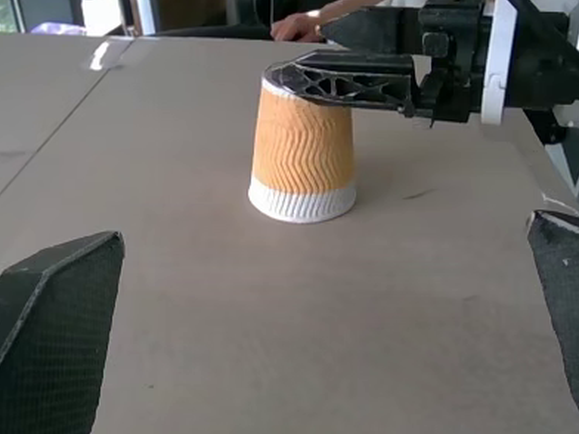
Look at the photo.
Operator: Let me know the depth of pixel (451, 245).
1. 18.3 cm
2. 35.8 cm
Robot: 2. 35.8 cm
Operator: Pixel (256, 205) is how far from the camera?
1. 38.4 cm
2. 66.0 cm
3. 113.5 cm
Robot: 1. 38.4 cm
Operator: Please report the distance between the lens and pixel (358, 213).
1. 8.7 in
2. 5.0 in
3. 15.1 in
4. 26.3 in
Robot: 3. 15.1 in
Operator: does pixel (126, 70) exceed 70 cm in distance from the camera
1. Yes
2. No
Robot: 2. No
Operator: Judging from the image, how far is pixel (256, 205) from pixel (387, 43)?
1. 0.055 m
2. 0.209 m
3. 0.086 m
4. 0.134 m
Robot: 4. 0.134 m
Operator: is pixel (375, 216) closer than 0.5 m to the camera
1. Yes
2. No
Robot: 1. Yes
